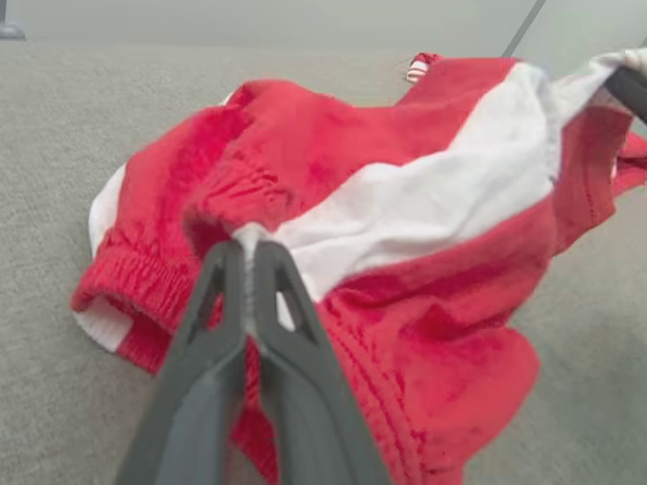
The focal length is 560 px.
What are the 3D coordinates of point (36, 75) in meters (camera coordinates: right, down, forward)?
(-0.164, -0.096, 0.301)

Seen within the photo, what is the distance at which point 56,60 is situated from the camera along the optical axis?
0.32 metres

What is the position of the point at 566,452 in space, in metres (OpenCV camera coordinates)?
(0.101, 0.088, 0.249)

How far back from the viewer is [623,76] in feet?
0.76

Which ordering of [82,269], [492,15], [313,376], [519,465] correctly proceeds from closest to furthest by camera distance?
[313,376] → [82,269] → [519,465] → [492,15]

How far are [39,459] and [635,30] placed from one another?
4.273ft

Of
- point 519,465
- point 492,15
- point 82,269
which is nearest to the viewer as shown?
point 82,269

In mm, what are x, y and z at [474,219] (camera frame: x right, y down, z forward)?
(36, -6, 138)

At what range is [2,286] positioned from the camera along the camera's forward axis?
0.611ft

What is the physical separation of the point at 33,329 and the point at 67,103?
6.14 inches

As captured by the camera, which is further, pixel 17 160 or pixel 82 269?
pixel 17 160

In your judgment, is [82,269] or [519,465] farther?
[519,465]

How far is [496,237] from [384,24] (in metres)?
0.93

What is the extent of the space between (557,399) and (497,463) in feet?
0.20

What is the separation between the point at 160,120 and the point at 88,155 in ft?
0.20

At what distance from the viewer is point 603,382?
11.57 inches

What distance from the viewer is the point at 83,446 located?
0.16 metres

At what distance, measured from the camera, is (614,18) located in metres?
1.16

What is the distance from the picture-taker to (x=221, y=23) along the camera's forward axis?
2.548 feet

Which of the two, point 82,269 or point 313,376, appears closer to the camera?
point 313,376

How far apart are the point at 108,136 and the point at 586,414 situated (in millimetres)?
265

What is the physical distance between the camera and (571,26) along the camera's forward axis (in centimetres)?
120.8

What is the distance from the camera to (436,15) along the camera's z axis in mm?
1058
